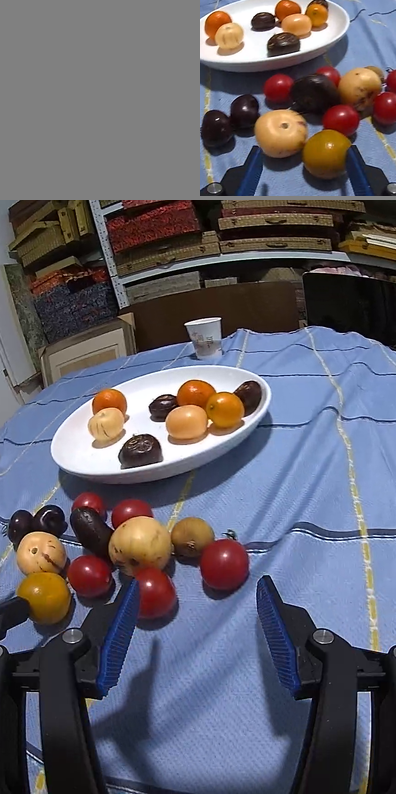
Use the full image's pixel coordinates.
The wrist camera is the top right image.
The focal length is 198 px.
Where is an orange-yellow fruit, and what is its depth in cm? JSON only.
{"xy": [326, 154], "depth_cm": 12.6}
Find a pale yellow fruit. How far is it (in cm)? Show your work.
Location: (281, 133)
Endpoints: (256, 139), (307, 127)
Apparent size = sqrt((307 - 256)**2 + (139 - 127)**2) = 52 px
Real size ~ 4.0 cm
Depth = focal length * real size / apparent size = 198 * 4.0 / 52 = 15.2 cm
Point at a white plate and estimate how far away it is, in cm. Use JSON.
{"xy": [332, 41], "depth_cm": 21.8}
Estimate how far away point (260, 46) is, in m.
0.27
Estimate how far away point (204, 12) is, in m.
0.44
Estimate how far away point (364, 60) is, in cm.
25.0
